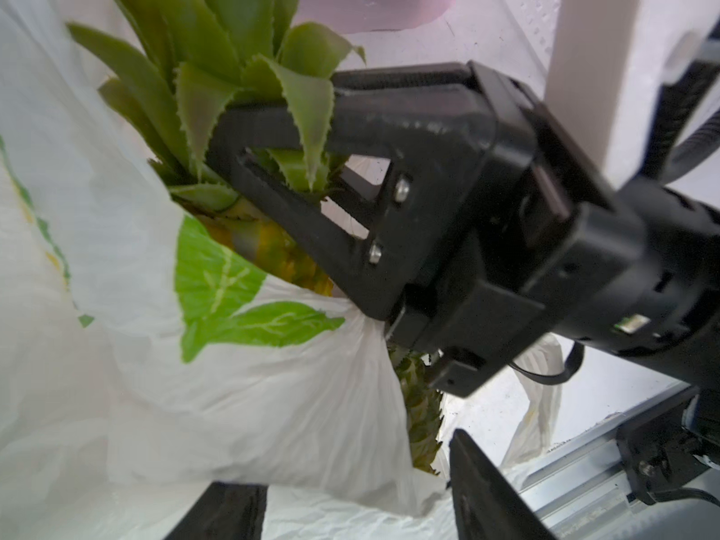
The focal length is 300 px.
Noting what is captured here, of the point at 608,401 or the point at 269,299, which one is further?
the point at 608,401

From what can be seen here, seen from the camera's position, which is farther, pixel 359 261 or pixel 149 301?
pixel 359 261

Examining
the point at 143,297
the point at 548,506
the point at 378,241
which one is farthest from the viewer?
the point at 548,506

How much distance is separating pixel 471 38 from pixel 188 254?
31.5cm

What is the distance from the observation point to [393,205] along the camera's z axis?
79 mm

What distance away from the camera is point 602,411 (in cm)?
29.4

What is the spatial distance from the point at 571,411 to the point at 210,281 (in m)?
0.337

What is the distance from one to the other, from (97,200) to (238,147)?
33 mm

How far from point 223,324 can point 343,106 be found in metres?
0.057

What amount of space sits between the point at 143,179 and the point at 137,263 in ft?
0.054

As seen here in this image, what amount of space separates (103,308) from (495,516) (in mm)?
92

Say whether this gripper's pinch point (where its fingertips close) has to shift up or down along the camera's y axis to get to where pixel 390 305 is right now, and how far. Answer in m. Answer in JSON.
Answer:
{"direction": "up", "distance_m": 0.040}

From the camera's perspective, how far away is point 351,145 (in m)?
0.072

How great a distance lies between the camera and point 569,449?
285 millimetres

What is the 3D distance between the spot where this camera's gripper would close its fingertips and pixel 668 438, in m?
0.380

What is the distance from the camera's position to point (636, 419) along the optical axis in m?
0.300

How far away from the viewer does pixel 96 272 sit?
0.197ft

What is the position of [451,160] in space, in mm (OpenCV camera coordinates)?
(21, -23, 70)

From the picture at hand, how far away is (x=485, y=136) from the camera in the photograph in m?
0.067

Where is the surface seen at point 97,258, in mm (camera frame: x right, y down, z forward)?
(-54, -2, 60)

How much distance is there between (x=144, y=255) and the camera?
0.062 metres

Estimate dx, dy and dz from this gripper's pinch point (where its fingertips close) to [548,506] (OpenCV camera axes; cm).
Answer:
(17.3, 14.9, 18.4)

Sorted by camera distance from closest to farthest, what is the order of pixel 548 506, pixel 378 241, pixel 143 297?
pixel 143 297 < pixel 378 241 < pixel 548 506

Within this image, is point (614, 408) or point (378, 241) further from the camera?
point (614, 408)

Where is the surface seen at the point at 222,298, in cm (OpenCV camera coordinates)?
(-3.4, 0.6, 7.2)

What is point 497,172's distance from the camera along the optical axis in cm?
7.0

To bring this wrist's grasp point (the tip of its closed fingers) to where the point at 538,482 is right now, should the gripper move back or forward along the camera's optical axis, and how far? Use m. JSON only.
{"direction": "forward", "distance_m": 0.184}
